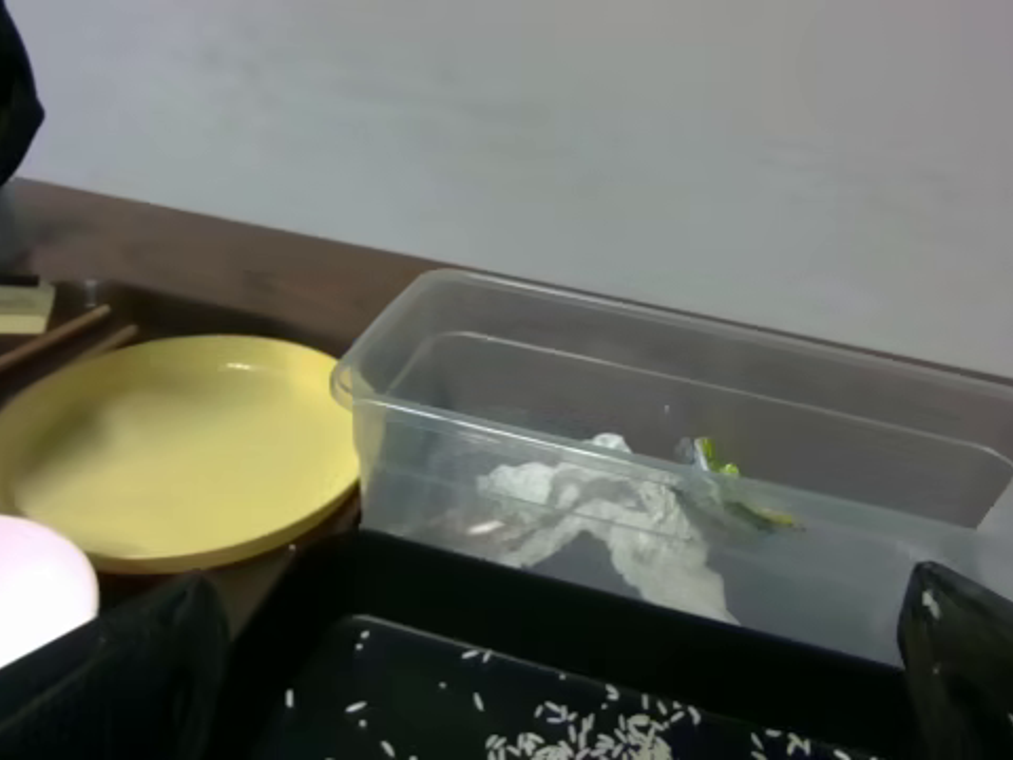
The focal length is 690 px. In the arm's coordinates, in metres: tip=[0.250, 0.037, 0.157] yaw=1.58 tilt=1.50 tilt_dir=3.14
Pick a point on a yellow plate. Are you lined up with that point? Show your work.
Yellow plate: pixel (171, 450)
Spot straight below the gripper: below the image
Gap right in the image ≈ -0.181 m
Gap up in the image ≈ 0.223 m
Image right, in the arm's axes = (cos(yaw), sin(yaw)) = (cos(1.58), sin(1.58)) = (-0.009, 1.000)
Image up, in the arm's axes = (-sin(yaw), cos(yaw)) = (-1.000, -0.009)
Move = gap right · image right + gap up · image up = -0.181 · (-0.009, 1.000) + 0.223 · (-1.000, -0.009) = (-0.221, -0.183) m
New position = tip + move = (0.250, 0.037) + (-0.221, -0.183) = (0.029, -0.146) m
Length of the move = √((-0.221)² + (-0.183)²) = 0.287 m
Lined up (within 0.02 m)? 0.287 ≥ 0.02, so no
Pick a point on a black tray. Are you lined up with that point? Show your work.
Black tray: pixel (402, 625)
Spot straight below the gripper: below the image
Gap right in the image ≈ -0.045 m
Gap up in the image ≈ 0.130 m
Image right, in the arm's axes = (cos(yaw), sin(yaw)) = (cos(1.58), sin(1.58)) = (-0.009, 1.000)
Image up, in the arm's axes = (-sin(yaw), cos(yaw)) = (-1.000, -0.009)
Move = gap right · image right + gap up · image up = -0.045 · (-0.009, 1.000) + 0.130 · (-1.000, -0.009) = (-0.130, -0.046) m
New position = tip + move = (0.250, 0.037) + (-0.130, -0.046) = (0.120, -0.009) m
Length of the move = √((-0.130)² + (-0.046)²) = 0.138 m
Lined up (within 0.02 m)? 0.138 ≥ 0.02, so no
